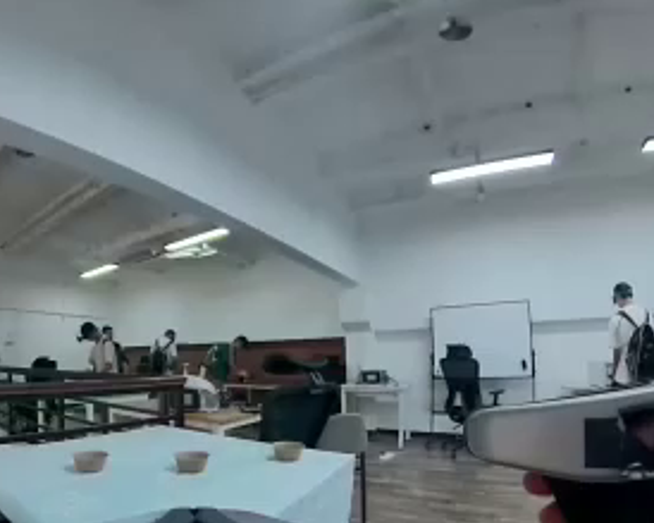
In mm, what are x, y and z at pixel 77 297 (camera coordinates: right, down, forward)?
(-4612, 541, 5658)

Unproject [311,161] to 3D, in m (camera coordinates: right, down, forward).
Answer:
(-0.145, -1.141, 4.244)

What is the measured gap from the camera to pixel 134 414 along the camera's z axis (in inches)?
81.88

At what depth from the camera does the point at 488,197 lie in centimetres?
488.9

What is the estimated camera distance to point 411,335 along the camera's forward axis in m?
4.93

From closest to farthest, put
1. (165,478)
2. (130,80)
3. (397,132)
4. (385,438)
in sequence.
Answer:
(165,478) → (130,80) → (397,132) → (385,438)

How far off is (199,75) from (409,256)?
352.0 cm

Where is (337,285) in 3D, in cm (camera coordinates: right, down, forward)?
(16.4, 34.7, 551.9)

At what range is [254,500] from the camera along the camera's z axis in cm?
73.2

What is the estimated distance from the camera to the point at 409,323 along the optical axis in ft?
16.15

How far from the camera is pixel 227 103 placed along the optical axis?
2.83 metres

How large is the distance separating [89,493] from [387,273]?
4782 millimetres

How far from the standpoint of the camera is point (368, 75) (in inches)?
126.82

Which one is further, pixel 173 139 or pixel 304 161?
pixel 304 161

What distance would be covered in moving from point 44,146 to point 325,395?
1846 millimetres

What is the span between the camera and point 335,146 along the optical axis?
4172 millimetres

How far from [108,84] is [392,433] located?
499.1 centimetres

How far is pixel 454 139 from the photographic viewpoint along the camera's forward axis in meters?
4.19

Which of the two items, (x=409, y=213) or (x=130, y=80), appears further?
(x=409, y=213)

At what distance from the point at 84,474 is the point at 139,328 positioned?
611.7 centimetres

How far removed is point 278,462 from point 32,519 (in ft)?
2.58

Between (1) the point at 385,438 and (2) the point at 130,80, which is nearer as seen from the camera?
(2) the point at 130,80

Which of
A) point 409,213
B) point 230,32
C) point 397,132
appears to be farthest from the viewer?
point 409,213
